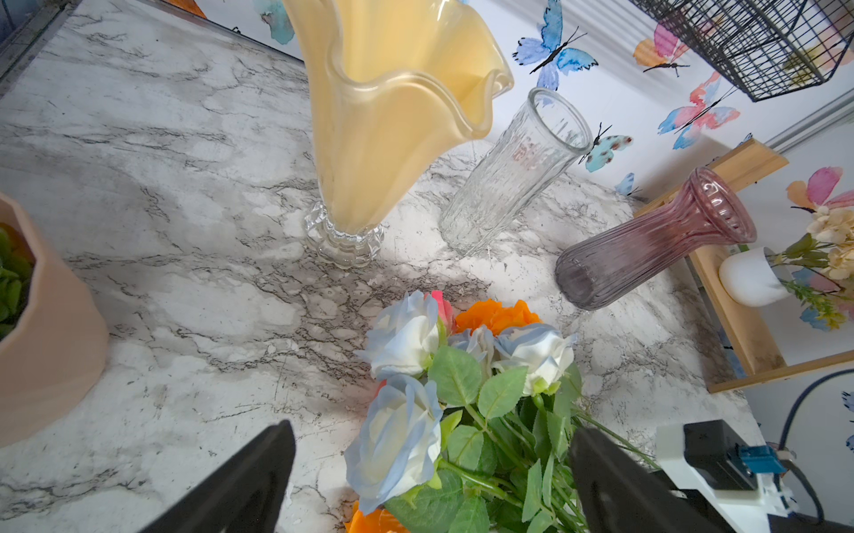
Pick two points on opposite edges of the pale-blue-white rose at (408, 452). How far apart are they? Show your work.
True span: about 5.0 cm
Opposite edges: (361, 427), (434, 467)
Apparent span = sqrt((434 - 361)^2 + (467 - 427)^2) = 83 px
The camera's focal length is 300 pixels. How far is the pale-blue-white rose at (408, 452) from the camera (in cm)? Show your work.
Depth = focal length * true span / apparent span = 300 * 5.0 / 83 = 18.1 cm
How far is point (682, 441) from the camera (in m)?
0.204
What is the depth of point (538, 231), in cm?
50.9
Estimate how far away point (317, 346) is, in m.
0.290
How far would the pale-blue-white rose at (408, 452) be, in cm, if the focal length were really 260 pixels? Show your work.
Depth = focal length * true span / apparent span = 260 * 5.0 / 83 = 15.7 cm
